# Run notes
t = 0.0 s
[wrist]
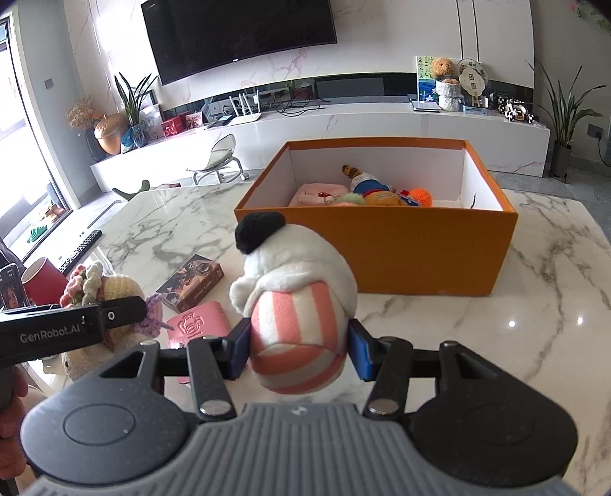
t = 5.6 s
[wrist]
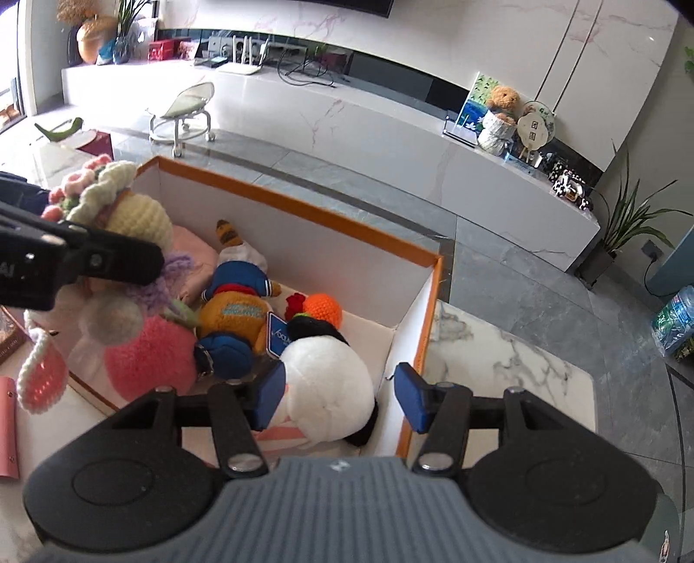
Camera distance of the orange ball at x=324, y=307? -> around 11.4 inches
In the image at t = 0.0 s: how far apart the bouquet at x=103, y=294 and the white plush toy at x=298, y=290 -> around 5.1 inches
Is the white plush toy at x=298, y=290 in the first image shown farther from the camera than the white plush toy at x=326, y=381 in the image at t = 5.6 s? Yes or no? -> no
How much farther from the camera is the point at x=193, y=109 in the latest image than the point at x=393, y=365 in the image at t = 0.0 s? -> 40.8 inches
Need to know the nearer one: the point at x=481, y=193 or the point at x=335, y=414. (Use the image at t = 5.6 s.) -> the point at x=335, y=414
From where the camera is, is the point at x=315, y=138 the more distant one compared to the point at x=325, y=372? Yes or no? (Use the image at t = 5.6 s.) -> yes
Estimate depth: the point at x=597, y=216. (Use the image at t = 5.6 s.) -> around 48.9 inches
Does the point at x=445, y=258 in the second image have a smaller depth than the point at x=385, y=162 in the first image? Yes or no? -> no
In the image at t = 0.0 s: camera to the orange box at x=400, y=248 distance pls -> around 10.8 inches
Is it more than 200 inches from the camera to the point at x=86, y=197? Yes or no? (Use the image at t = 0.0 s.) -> no
